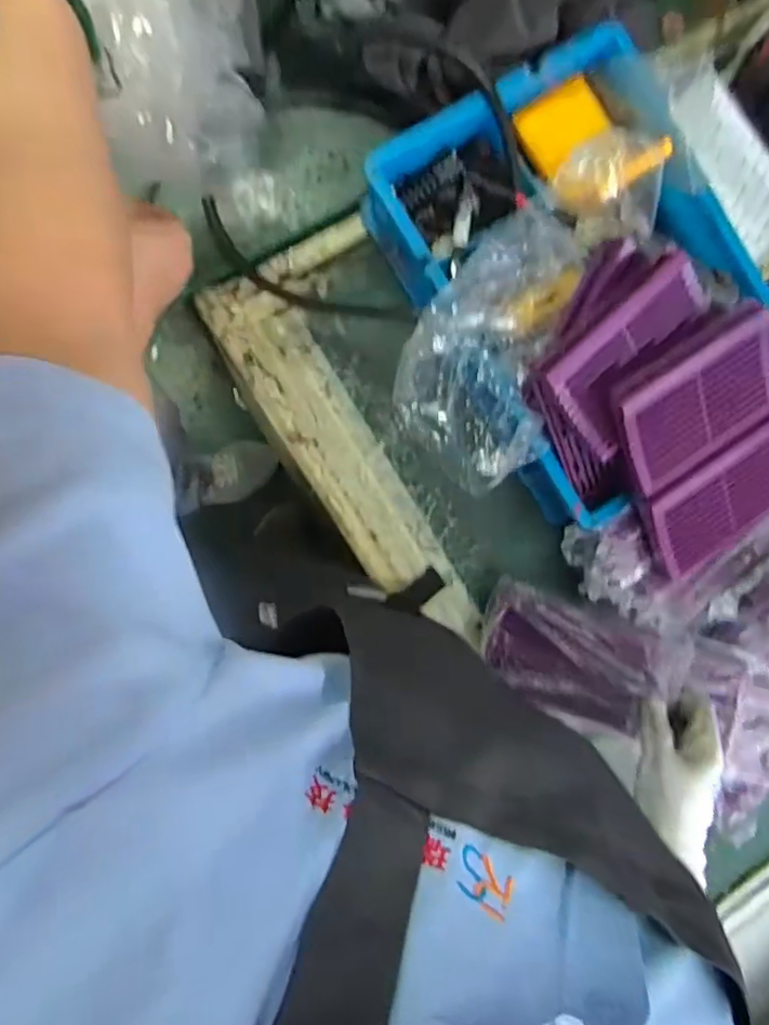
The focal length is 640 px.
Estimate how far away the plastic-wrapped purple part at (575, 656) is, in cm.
57.4
